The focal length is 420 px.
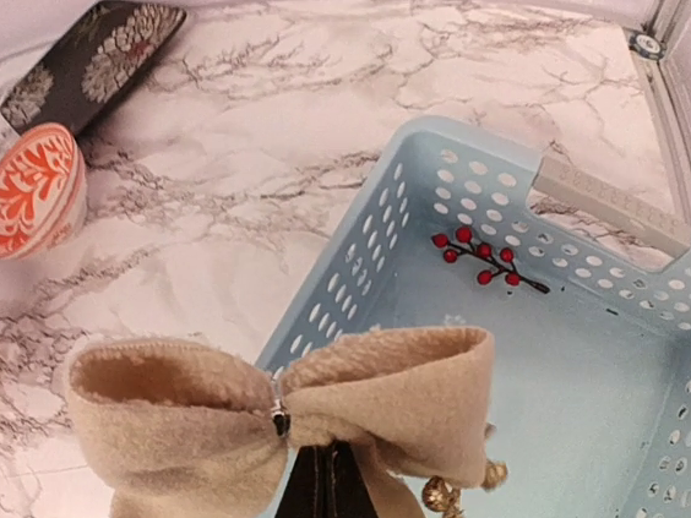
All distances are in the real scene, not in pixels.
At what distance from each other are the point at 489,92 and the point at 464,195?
126mm

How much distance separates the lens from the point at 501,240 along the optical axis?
225 millimetres

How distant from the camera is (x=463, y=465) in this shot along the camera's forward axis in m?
0.090

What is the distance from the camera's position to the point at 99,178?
12.23 inches

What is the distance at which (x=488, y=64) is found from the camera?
0.295 m

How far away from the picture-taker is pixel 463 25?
0.315 meters

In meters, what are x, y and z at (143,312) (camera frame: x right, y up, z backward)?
(-0.135, -0.037, -0.260)

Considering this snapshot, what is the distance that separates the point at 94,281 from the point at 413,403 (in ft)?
0.919

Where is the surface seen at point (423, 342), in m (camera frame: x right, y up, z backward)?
(0.016, -0.017, -0.085)

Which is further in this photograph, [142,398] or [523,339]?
[523,339]

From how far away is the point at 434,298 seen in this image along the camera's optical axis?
23.5cm

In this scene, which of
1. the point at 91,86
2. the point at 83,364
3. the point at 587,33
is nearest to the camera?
the point at 83,364

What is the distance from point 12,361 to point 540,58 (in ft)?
1.627

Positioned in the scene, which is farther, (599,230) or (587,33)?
(587,33)

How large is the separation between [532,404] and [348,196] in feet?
0.551

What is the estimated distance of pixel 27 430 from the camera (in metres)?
0.239

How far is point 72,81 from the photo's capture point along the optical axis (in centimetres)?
36.0
